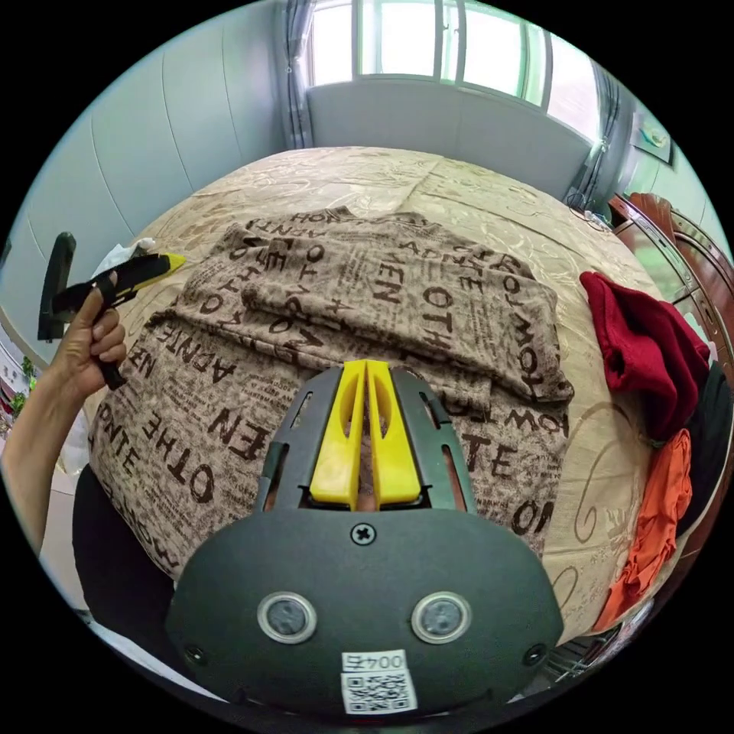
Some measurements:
Depth to the surface at 467,193, please. Answer in cm. Just the number.
56.1
Depth to the surface at 193,450, please. Answer in cm. Just the number.
19.8
Depth to the surface at 281,218, please. Answer in cm. Just the number.
41.2
